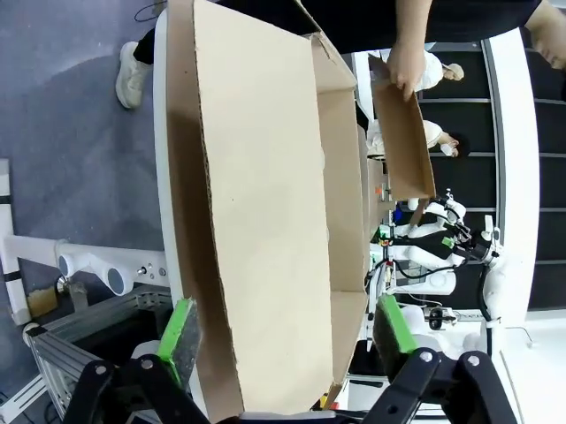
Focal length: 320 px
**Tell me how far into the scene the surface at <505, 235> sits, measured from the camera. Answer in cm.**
399.5

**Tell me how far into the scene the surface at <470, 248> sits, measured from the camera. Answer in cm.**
92.7

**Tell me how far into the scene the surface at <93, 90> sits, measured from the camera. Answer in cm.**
106.0

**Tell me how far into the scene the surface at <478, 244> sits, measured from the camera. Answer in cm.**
91.0

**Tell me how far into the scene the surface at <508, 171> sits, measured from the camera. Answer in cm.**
383.2

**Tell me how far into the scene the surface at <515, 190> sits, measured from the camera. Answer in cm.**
383.7

